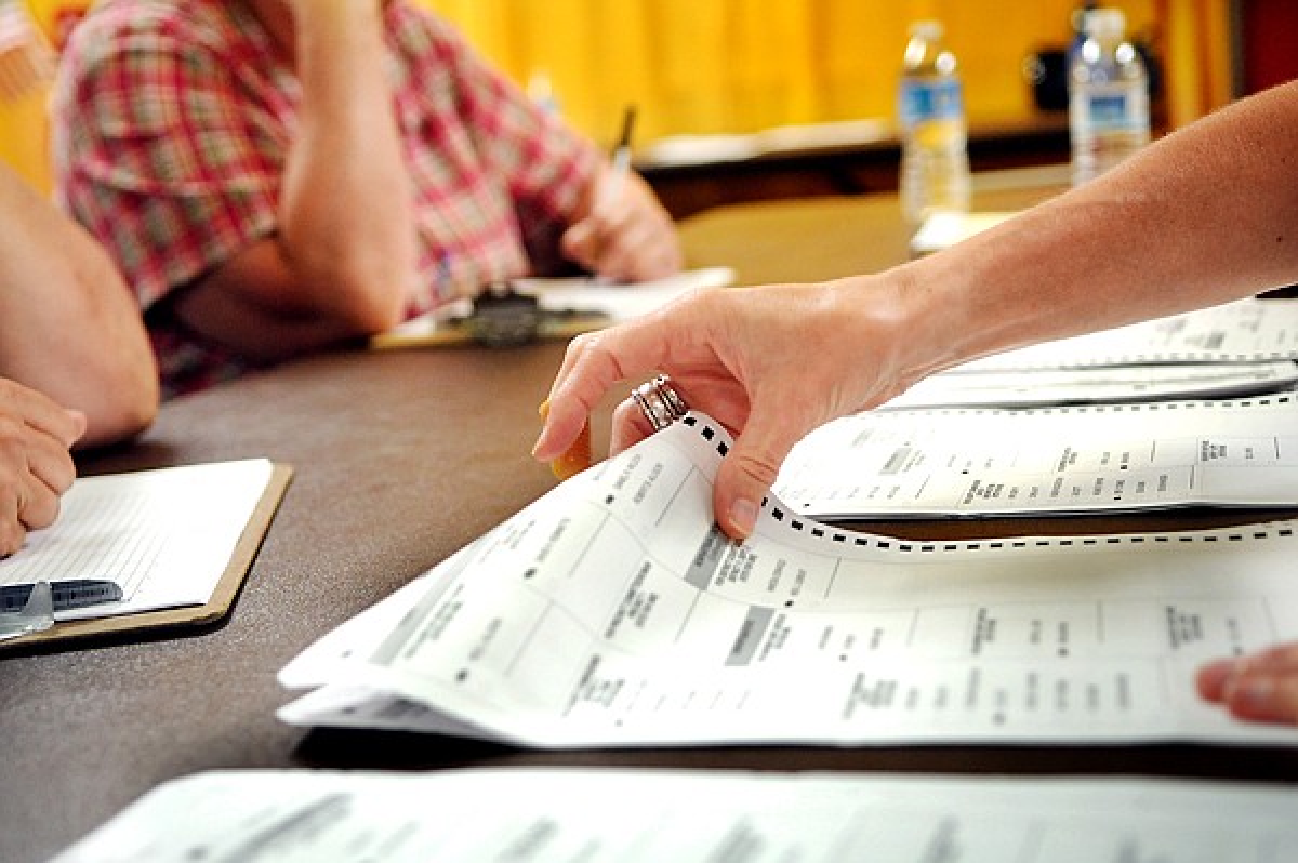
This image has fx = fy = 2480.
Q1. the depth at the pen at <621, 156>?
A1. 7.5 feet

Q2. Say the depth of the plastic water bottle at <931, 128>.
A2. 7.9 feet

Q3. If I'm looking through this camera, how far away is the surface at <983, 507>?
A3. 4.1 feet

